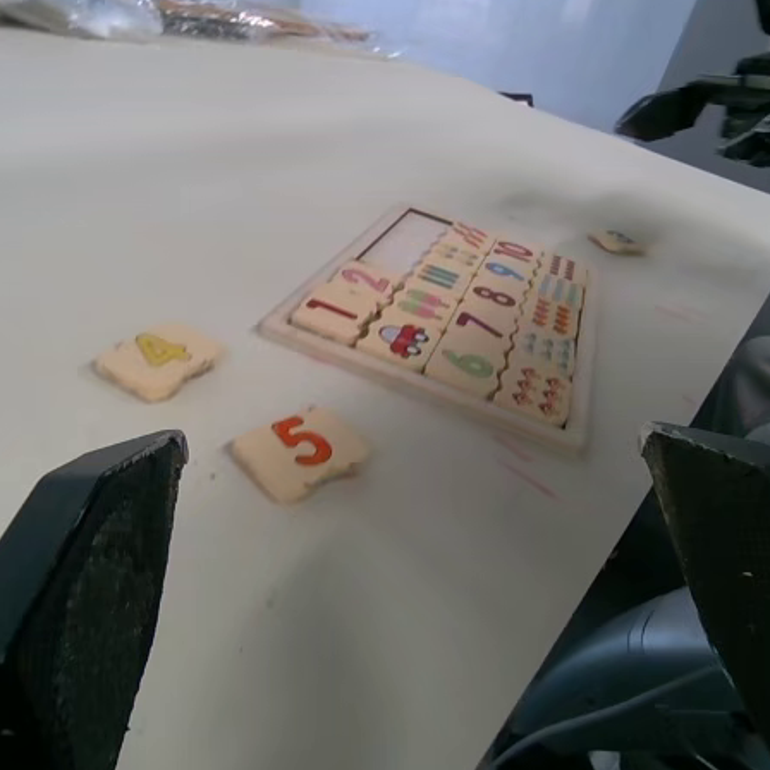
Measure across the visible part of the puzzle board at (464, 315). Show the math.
Real size: about 12.7 cm
Edge pixels: (329, 264), (592, 365)
Size in pixels = sqrt((592 - 329)^2 + (365 - 264)^2) = 282 px
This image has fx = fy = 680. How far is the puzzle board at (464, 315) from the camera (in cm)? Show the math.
Depth = focal length * real size / size in pixels = 680 * 12.7 / 282 = 30.6 cm
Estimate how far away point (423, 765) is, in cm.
13.5
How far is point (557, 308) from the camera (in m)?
0.338
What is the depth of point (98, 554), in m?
0.071
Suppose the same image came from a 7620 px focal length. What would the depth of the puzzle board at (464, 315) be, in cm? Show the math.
Depth = focal length * real size / size in pixels = 7620 * 12.7 / 282 = 343.2 cm
